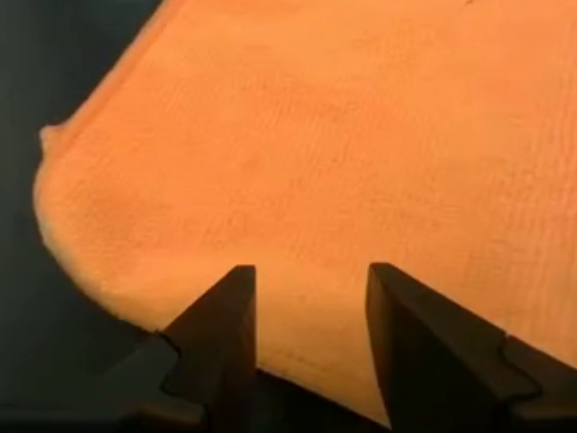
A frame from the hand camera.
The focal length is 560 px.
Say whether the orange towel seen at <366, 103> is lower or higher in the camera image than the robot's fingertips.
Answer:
higher
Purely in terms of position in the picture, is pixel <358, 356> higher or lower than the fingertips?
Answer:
lower
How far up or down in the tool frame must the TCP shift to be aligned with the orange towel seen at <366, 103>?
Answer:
up by 1.0 inches
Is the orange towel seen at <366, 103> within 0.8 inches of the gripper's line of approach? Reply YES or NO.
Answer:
NO
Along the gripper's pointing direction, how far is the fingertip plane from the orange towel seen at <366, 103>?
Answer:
~2.1 inches
